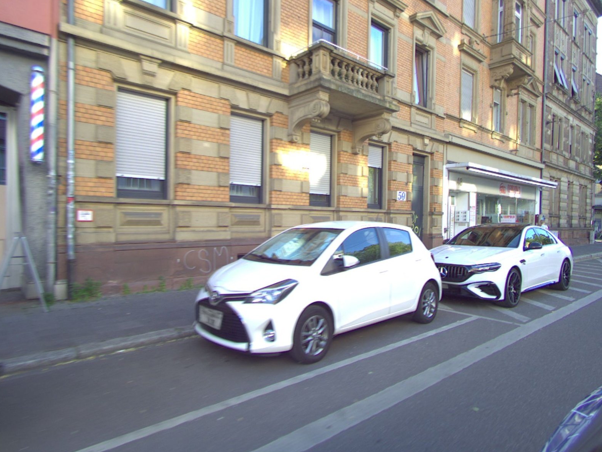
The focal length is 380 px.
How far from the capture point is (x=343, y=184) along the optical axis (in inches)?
427

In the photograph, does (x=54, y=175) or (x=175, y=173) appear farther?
(x=175, y=173)

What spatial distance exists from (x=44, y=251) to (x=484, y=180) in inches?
650

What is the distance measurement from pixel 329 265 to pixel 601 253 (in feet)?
71.0

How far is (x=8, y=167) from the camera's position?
628 centimetres

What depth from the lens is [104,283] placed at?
21.5ft

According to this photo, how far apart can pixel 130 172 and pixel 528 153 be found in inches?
786

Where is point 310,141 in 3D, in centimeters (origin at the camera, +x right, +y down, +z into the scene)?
(25, -213, 994)

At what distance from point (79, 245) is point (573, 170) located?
29.0 m

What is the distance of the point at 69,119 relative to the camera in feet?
20.1

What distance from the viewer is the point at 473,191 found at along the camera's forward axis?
53.5ft

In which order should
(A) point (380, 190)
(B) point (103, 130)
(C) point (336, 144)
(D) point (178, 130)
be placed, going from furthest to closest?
(A) point (380, 190) > (C) point (336, 144) > (D) point (178, 130) > (B) point (103, 130)

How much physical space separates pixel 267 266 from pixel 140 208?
402 centimetres

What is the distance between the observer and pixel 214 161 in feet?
26.4

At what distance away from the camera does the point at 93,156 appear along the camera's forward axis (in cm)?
647

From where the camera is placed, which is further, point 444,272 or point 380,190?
point 380,190

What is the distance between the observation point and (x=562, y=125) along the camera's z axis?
24.6m

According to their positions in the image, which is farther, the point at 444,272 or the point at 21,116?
the point at 444,272

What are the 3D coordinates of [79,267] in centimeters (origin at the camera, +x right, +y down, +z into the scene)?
(-378, 68, 628)

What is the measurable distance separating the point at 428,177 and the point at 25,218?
12539mm

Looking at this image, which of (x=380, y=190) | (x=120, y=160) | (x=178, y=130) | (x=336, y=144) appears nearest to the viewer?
(x=120, y=160)

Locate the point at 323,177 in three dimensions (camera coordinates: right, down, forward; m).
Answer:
(0.62, -1.32, 10.76)

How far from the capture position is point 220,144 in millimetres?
8139
